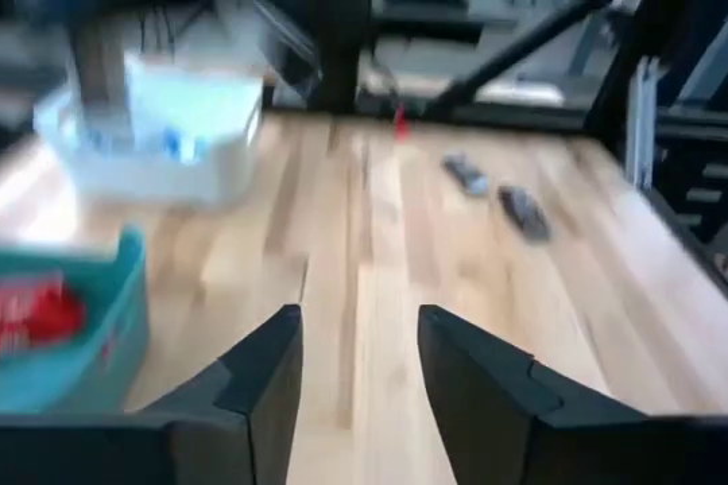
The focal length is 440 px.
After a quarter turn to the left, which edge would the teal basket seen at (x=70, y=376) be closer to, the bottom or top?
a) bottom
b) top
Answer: a
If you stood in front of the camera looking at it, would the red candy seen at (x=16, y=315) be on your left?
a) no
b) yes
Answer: a
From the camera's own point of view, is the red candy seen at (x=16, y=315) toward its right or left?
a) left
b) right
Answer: a
